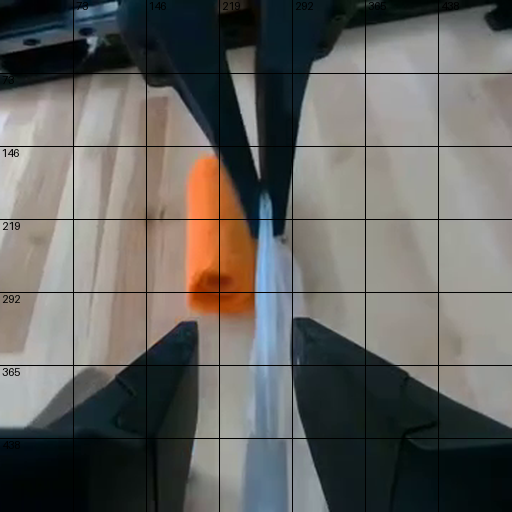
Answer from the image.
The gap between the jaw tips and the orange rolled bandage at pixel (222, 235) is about 0.173 meters.
